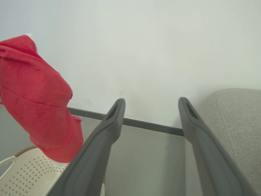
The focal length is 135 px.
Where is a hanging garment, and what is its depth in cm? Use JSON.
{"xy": [36, 101], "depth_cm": 21.5}
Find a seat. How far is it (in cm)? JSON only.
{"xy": [256, 114], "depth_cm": 25.1}
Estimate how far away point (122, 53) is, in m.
0.426
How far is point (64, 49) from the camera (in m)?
0.470
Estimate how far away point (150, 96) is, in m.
0.504
